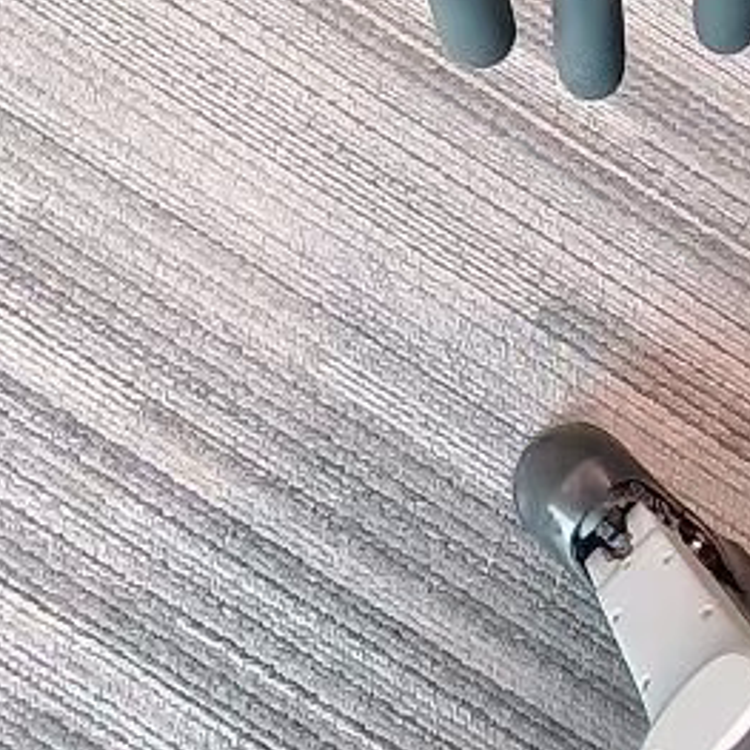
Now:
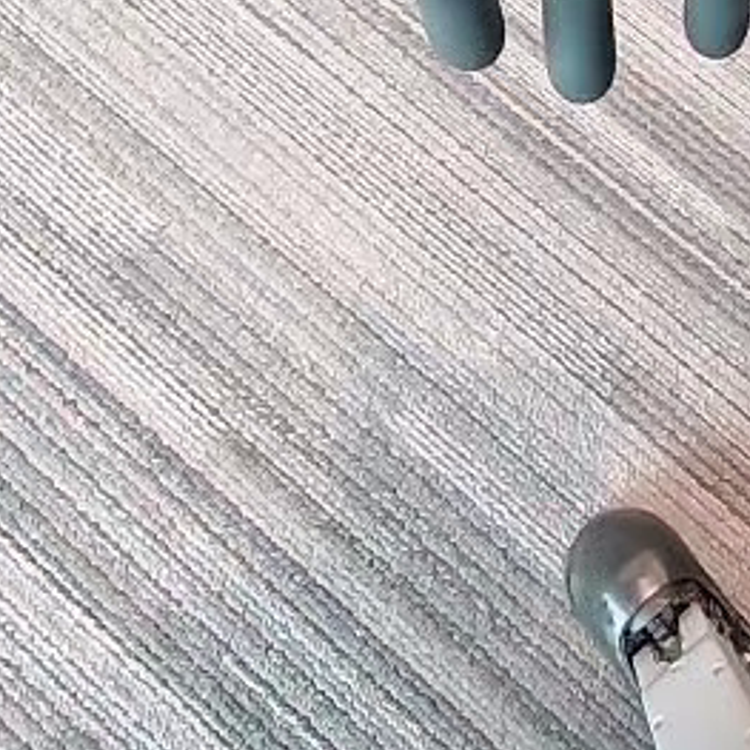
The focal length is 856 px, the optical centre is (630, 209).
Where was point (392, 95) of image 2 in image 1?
[269, 38]
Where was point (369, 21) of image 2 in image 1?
out of view
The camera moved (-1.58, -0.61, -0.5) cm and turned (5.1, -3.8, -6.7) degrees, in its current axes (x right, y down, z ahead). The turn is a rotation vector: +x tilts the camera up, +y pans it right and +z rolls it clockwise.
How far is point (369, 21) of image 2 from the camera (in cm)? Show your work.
In image 1: out of view, so can't triangulate
Depth ≈ 46.8 cm
